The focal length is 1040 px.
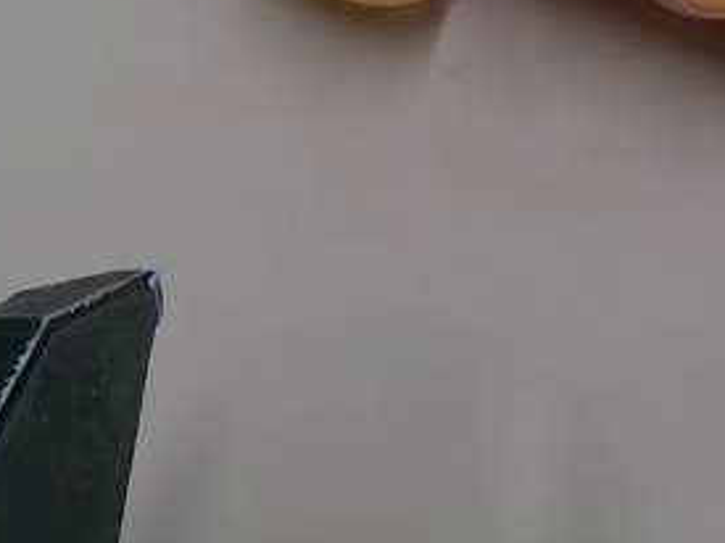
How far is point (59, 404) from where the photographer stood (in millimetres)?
76

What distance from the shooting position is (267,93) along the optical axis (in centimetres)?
21.6

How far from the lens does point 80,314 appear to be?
82 millimetres

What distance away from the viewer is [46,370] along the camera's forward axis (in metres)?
0.073

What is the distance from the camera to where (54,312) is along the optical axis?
0.079 meters

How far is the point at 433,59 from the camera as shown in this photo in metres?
0.233

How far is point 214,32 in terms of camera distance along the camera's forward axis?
217 mm

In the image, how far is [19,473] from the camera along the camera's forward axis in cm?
6.9
